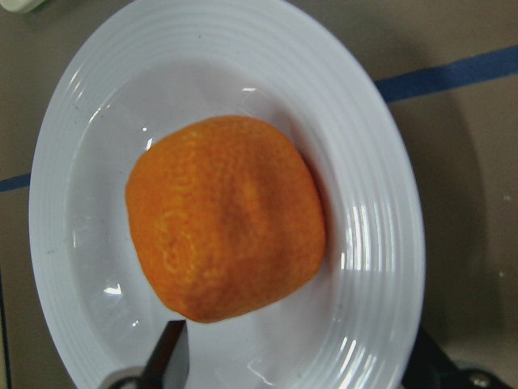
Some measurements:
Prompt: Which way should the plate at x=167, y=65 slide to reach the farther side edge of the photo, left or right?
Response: Right.

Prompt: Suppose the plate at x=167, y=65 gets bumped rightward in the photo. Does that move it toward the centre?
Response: Yes.

